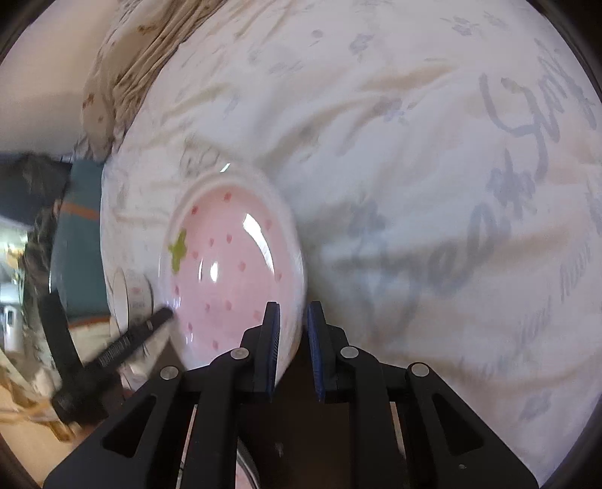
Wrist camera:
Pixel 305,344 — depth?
0.155m.
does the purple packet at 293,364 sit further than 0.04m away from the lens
I can't see the purple packet here.
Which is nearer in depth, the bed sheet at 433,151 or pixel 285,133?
The bed sheet at 433,151.
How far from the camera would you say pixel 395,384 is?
0.064m.
